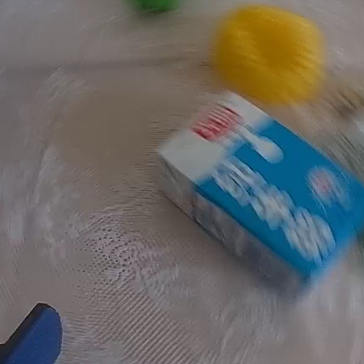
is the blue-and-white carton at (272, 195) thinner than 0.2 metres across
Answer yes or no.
yes
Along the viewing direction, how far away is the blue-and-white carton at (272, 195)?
Approximately 18.8 centimetres.
